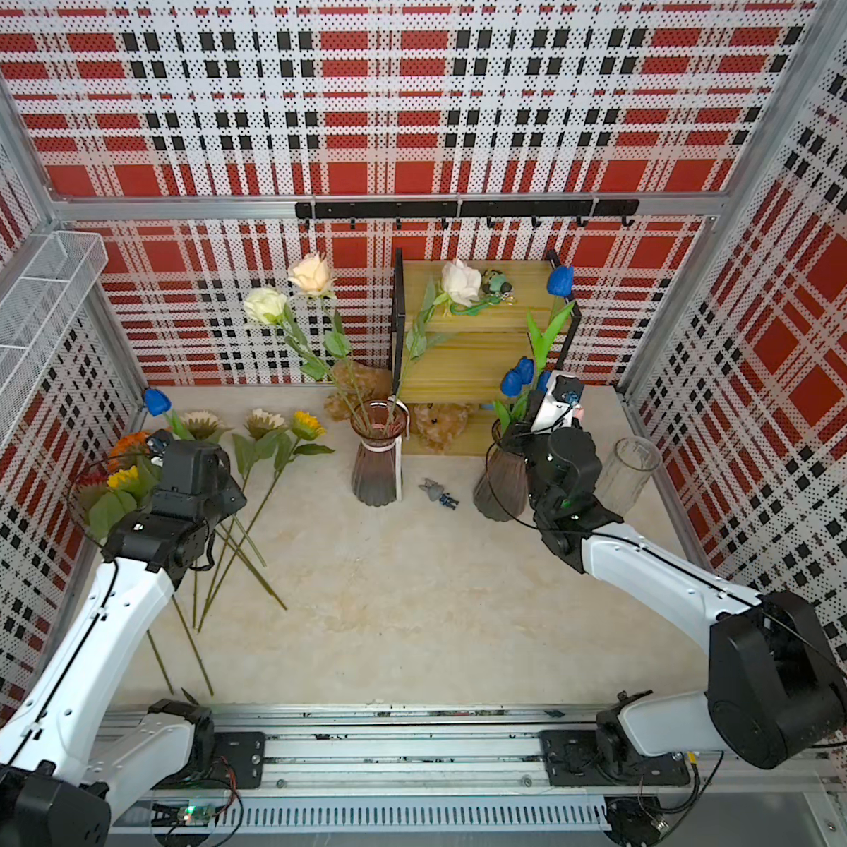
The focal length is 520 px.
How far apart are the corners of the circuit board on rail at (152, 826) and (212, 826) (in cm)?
9.1
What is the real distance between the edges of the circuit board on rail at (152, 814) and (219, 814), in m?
0.113
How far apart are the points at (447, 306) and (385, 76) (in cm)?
35.1
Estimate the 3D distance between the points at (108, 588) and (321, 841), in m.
0.488
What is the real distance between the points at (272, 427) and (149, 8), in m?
0.696
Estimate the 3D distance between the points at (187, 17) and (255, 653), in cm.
95.5
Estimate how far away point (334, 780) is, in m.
0.742
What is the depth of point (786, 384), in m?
0.820
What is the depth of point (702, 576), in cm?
51.2
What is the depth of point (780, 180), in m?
0.830
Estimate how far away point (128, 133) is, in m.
0.837
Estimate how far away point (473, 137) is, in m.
0.847
